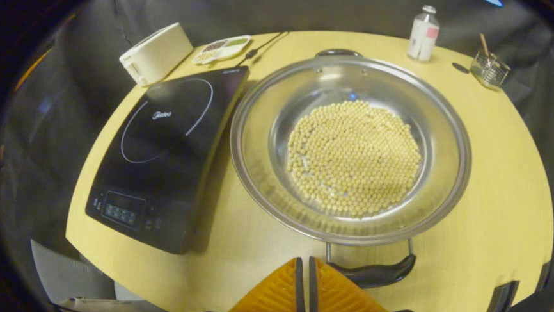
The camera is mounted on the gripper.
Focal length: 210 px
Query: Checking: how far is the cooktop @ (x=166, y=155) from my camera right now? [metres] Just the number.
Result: 0.250
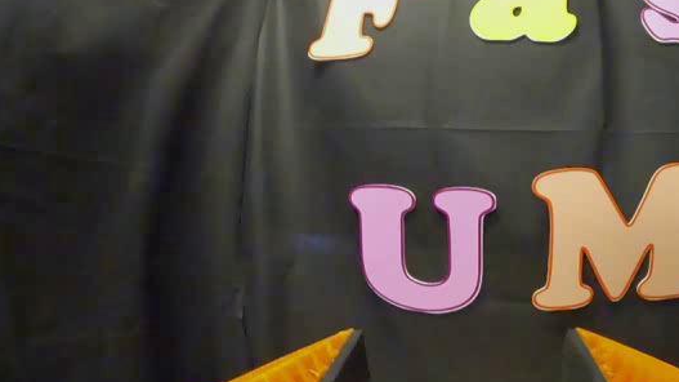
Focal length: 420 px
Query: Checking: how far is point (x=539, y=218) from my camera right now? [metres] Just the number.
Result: 0.665
